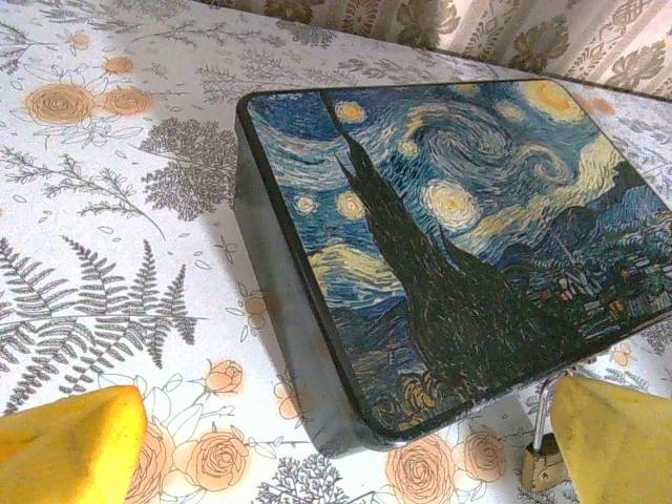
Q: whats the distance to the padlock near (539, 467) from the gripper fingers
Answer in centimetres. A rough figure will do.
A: 18
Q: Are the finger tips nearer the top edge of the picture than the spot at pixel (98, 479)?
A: yes
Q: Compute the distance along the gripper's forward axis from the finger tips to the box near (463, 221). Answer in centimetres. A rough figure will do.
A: 12
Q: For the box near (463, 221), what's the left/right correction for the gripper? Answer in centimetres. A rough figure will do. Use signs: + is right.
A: 6
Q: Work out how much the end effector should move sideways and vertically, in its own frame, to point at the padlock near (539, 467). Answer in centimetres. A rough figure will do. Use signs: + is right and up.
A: 10, -13
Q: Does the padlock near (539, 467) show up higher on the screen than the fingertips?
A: no
